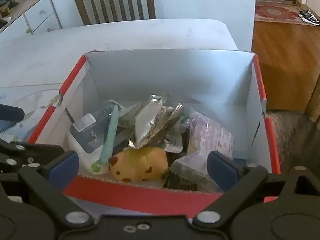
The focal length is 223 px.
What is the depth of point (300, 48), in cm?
167.6
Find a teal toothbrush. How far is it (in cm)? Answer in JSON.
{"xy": [111, 133], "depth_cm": 30.8}
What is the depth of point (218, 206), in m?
0.062
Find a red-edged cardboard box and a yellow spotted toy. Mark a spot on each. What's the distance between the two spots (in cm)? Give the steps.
Red-edged cardboard box: at (257, 88), depth ~ 25.9 cm
Yellow spotted toy: at (140, 163), depth ~ 27.2 cm
Difference across the image ~ 17.8 cm
Depth difference = 27.2 - 25.9 = 1.3 cm
Distance = sqrt(difference across the image**2 + depth difference**2) = sqrt(17.8**2 + 1.3**2) = 17.8 cm
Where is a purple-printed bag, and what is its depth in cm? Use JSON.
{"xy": [211, 136], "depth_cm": 25.5}
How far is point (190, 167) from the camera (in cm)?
23.5
